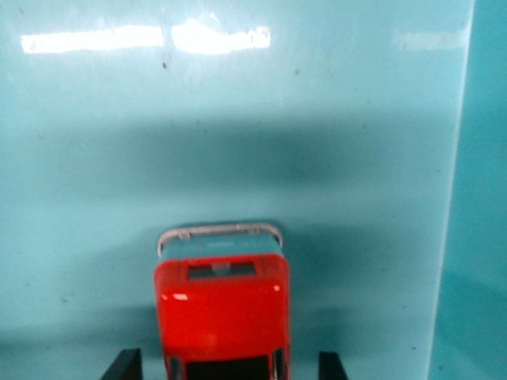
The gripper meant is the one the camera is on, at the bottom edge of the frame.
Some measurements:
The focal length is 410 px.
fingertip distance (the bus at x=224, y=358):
27mm
